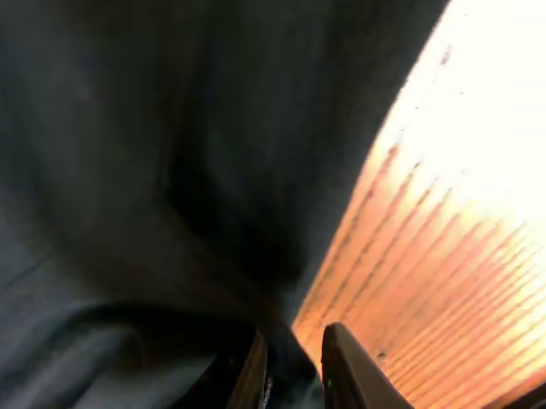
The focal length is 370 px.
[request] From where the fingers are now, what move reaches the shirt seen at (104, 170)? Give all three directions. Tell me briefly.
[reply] 52mm left, 37mm up and 23mm forward, relative to the hand.
